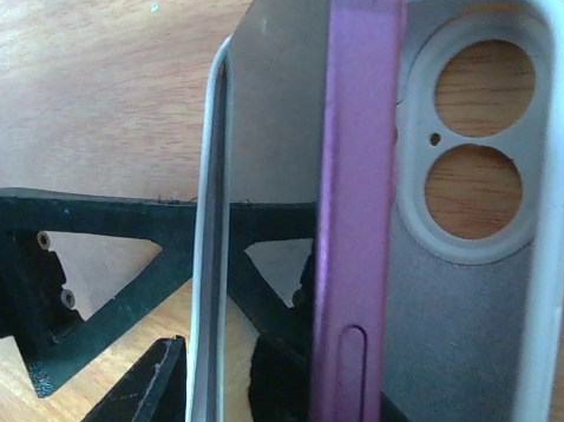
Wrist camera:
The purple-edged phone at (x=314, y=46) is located 6.6cm from the end effector's fingertips.
